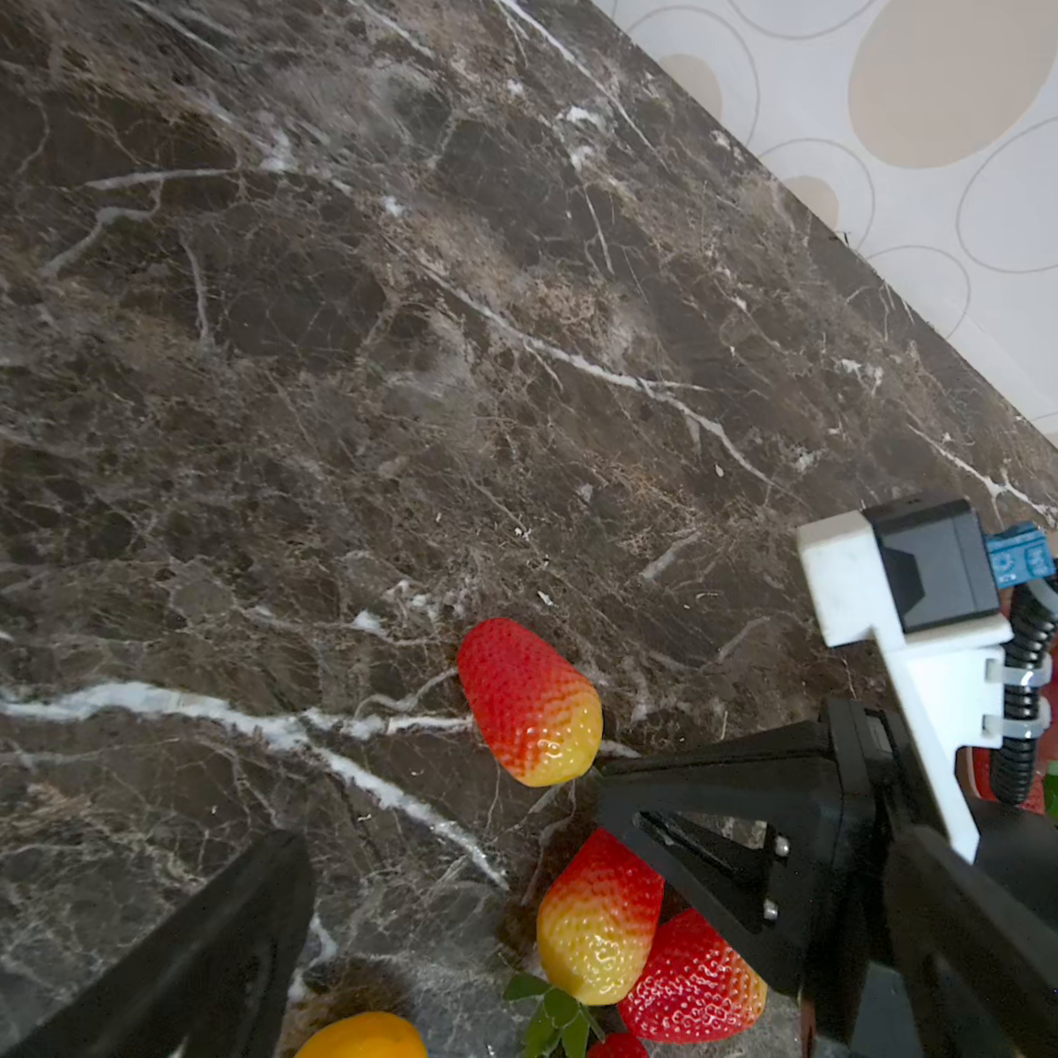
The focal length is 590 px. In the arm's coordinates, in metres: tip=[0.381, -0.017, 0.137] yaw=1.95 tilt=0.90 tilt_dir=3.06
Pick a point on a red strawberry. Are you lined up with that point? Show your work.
Red strawberry: at (536, 707)
Spot straight below the gripper: (400, 800)
Offset right in the picture ≈ 0.035 m
Offset up in the picture ≈ 0.027 m
Picture right, in the arm's axes = (cos(yaw), sin(yaw)) = (cos(1.95), sin(1.95)) = (-0.370, 0.929)
Picture up, in the arm's axes = (-sin(yaw), cos(yaw)) = (-0.929, -0.370)
Move = offset right · picture right + offset up · picture up = 0.035 · (-0.370, 0.929) + 0.027 · (-0.929, -0.370) = (-0.038, 0.023) m
Goal = tip + move = (0.381, -0.017) + (-0.038, 0.023) = (0.343, 0.006) m
Distance to move = √((-0.038)² + 0.023²) = 0.044 m
Lined up (within 0.02 m)? 0.044 ≥ 0.02, so no
